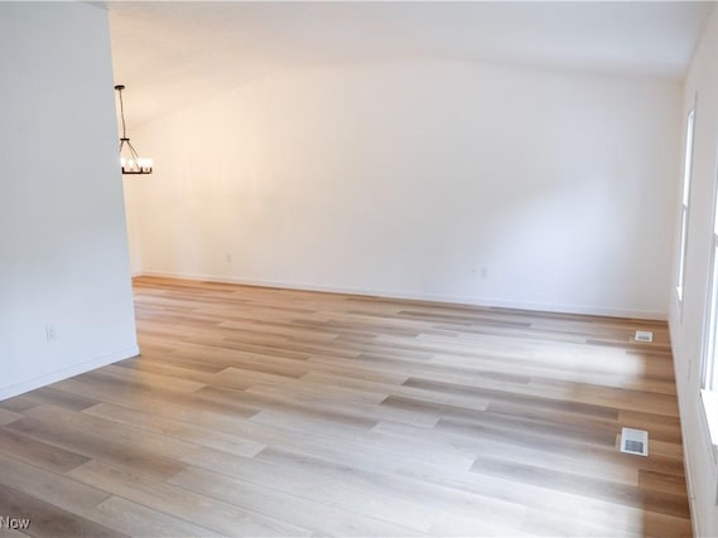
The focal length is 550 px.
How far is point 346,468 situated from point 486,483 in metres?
0.68

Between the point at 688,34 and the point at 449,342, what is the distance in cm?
280

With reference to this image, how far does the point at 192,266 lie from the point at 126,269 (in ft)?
12.3

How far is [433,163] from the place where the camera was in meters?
6.15

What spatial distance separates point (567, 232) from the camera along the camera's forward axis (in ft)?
18.4

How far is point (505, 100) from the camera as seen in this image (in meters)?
5.68

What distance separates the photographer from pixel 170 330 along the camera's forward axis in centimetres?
533

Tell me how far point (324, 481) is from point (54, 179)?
2861 millimetres

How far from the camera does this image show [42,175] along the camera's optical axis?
3768 mm

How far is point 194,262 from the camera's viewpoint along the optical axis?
318 inches

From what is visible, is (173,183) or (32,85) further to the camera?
(173,183)

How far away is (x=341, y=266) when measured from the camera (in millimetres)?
6951

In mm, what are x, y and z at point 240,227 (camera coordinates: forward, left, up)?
(7549, 1637, 575)

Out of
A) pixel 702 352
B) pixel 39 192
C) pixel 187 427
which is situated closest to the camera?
pixel 702 352

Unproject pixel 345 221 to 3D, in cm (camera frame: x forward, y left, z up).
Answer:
(682, 17, 60)

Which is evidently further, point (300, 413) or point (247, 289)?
point (247, 289)

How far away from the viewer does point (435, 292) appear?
21.0ft

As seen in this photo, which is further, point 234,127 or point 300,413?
point 234,127

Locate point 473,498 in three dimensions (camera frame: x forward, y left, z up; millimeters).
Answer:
(2424, -511, -1022)

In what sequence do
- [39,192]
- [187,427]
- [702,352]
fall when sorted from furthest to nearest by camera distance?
[39,192]
[187,427]
[702,352]

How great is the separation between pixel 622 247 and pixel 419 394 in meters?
3.08

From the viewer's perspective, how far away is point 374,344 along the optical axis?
15.5 ft

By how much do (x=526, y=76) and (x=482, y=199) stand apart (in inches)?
52.3
